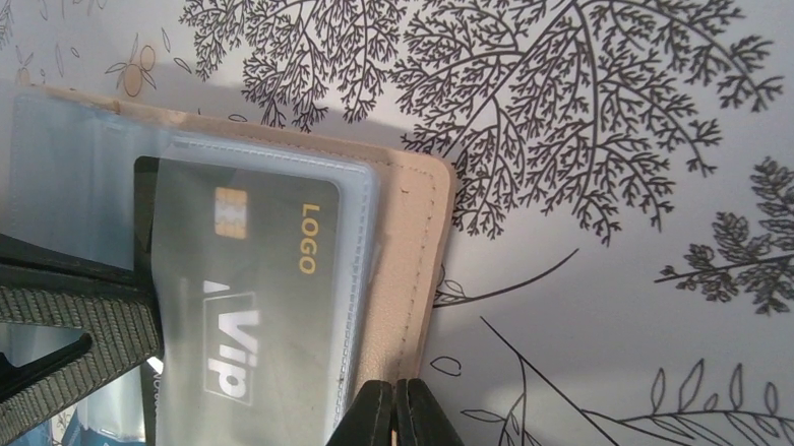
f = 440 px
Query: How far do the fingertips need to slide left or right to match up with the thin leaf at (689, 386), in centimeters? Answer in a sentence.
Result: Lining my fingers up with the thin leaf at (689, 386) takes a sideways move of 4.6 centimetres right.
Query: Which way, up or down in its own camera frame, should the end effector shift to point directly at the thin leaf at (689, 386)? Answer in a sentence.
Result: Per the wrist feed, pointing the jaws at the thin leaf at (689, 386) needs a move up.
